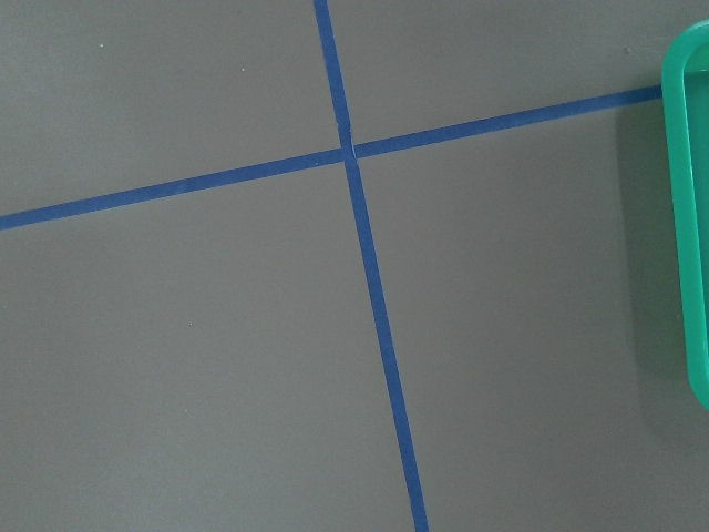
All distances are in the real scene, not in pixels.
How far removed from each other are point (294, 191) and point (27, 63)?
223 millimetres

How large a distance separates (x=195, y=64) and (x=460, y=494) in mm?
376

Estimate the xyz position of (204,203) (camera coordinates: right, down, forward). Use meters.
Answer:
(-0.147, -0.047, 0.402)

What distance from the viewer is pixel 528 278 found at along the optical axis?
40.1cm

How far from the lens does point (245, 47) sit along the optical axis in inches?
15.67

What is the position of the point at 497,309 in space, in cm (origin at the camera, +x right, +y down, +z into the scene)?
(7.1, 3.2, 40.1)

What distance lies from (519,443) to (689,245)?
0.187 meters

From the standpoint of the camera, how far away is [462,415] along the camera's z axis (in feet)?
1.326

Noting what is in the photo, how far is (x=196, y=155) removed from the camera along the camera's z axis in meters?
0.400

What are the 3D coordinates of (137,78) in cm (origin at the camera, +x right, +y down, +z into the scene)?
(-19.7, -14.0, 40.0)

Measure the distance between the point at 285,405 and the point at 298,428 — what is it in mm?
20

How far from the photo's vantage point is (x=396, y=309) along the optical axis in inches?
15.85

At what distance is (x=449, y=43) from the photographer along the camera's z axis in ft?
1.295

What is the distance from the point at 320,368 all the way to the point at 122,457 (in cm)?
16.7

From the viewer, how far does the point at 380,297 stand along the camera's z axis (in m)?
0.402

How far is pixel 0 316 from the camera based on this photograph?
407 millimetres

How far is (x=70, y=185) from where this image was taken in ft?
1.322

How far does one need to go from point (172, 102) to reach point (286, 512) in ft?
1.045
